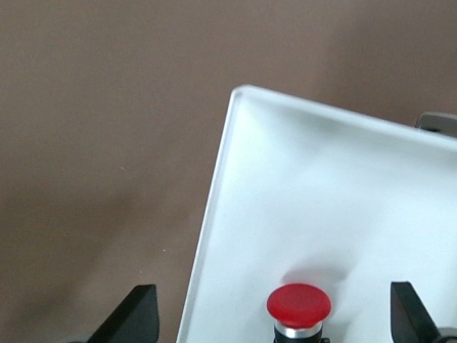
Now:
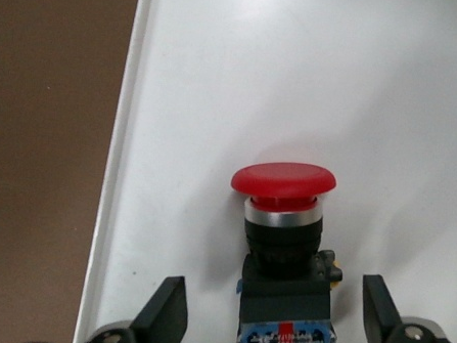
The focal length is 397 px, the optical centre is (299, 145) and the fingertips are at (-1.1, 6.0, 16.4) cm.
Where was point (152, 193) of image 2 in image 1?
[215, 297]
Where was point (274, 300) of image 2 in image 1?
out of view
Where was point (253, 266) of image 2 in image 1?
out of view
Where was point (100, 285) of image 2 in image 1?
out of view
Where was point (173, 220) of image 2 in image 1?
[228, 314]
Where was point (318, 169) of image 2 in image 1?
[320, 297]
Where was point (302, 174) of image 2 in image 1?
[310, 305]
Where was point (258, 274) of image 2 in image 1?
out of view
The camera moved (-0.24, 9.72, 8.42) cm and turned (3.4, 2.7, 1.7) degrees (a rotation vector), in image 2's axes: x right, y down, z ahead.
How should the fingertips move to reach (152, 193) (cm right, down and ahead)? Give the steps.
Same point in image 1: (215, 297)
Lens distortion: small
Without the rotation = (215, 297) rotated by (-3.4, -2.7, -1.7) degrees = (198, 329)
Disparity in y = 329 - 193 = 136 px
Pixels from centre = 329 - 145 = 184 px
Depth = (focal length * move down - pixels from centre * move ahead) / disparity = (397 * 9.72 - 184 * 8.42) / 136 = (3858.84 - 1549.28) / 136 = 2309.56 / 136 = 17.0 cm
Right of the camera = (x - centre x) * depth / focal length = (152 - 299) * 17.0 / 397 = -6.3 cm
Down from the camera = (y - centre y) * depth / focal length = (193 - 145) * 17.0 / 397 = 2.1 cm
Offset = (right, down, depth) - fingertips = (-6.3, 2.1, 17.0) - (-1.1, 6.0, 16.4) = (-5.2, -3.9, 0.6) cm
Between the fingers? no
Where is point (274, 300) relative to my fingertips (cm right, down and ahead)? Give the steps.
Same point in image 1: out of view, so can't triangulate
Depth ~ 14.2 cm
Right of the camera = (x - centre x) * depth / focal length = (274 - 299) * 14.2 / 397 = -0.9 cm
Down from the camera = (y - centre y) * depth / focal length = (300 - 145) * 14.2 / 397 = 5.5 cm
Offset = (right, down, depth) - fingertips = (-0.9, 5.5, 14.2) - (-1.1, 6.0, 16.4) = (0.2, -0.5, -2.2) cm
Between the fingers? yes
